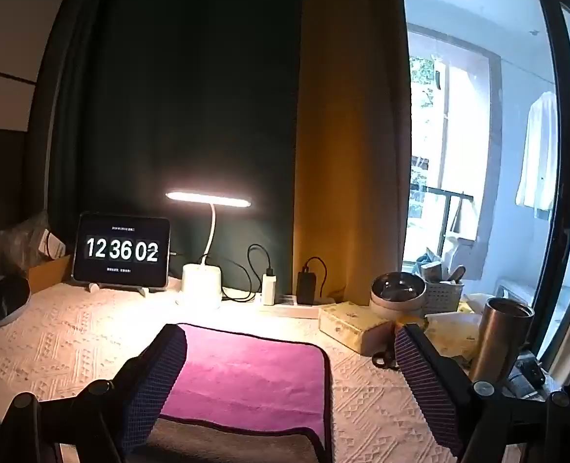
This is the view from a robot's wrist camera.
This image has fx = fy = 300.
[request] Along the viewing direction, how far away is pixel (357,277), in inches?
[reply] Approximately 26.9 in.
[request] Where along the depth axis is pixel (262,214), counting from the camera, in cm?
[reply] Approximately 69.5 cm.
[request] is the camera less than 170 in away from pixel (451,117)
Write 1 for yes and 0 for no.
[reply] 1
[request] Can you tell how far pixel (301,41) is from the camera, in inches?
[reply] That's 24.0 in.
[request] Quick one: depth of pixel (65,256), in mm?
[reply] It's 626 mm away.
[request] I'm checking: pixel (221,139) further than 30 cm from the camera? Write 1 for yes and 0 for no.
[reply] 1
